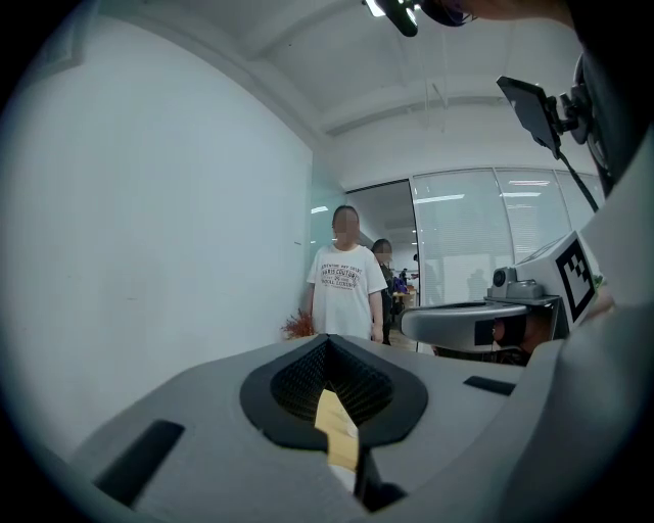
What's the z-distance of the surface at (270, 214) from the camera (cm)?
102.4cm
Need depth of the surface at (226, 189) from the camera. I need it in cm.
73.4cm
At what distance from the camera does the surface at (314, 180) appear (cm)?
145.5cm
